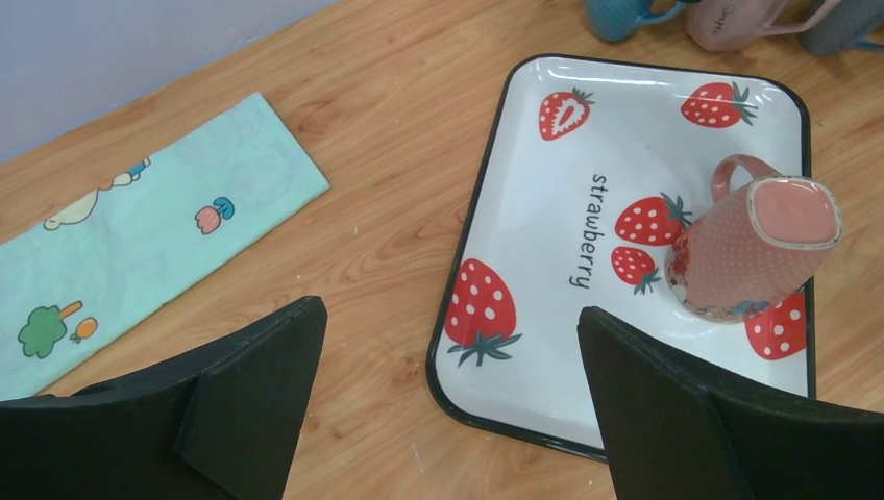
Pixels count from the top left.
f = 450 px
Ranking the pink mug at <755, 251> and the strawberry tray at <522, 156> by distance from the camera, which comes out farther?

strawberry tray

